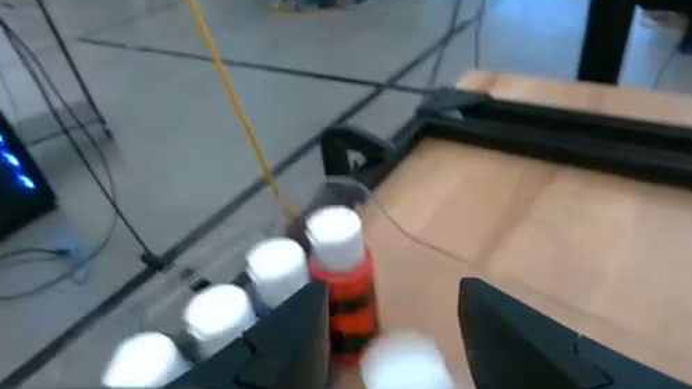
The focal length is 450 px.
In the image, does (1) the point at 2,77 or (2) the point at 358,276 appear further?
(1) the point at 2,77

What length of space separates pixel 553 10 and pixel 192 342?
11.677 feet

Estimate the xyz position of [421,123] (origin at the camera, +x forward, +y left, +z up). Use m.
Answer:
(0.449, -0.074, 0.070)

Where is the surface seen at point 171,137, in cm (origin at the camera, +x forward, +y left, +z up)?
(236.3, 90.6, 29.5)

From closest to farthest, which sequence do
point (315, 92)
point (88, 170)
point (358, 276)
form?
1. point (358, 276)
2. point (88, 170)
3. point (315, 92)

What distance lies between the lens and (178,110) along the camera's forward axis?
2.617 metres

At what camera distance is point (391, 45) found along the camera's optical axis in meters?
3.037

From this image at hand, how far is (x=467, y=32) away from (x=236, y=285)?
10.364 feet

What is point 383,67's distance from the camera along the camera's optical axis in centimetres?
275.0

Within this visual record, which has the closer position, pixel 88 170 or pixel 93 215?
pixel 93 215

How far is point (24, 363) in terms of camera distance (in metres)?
1.304

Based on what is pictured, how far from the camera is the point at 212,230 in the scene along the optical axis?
1.696 meters

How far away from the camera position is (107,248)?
1.690 metres

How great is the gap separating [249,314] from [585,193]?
0.293 meters

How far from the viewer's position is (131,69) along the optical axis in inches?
129.97

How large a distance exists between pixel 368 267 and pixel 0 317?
5.736 ft

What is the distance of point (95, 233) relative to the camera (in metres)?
1.774
